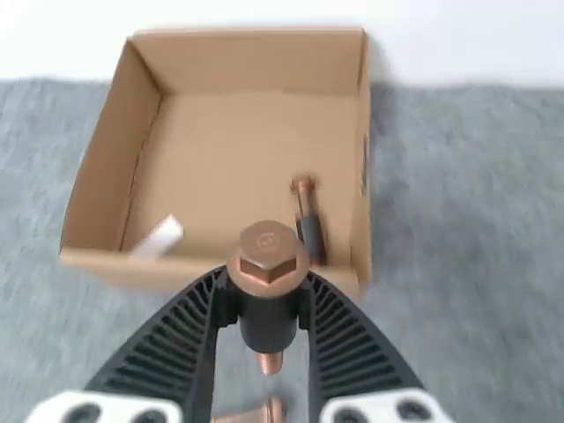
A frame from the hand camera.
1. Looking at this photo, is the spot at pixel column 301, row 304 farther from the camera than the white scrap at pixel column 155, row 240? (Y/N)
N.
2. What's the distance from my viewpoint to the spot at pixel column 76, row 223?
~26.4cm.
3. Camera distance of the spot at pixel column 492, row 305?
~27.9cm.
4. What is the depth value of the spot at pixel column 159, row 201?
~33.7cm.
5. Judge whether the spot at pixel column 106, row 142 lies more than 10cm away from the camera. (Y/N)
Y.
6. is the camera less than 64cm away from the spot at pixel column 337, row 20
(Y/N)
Y.
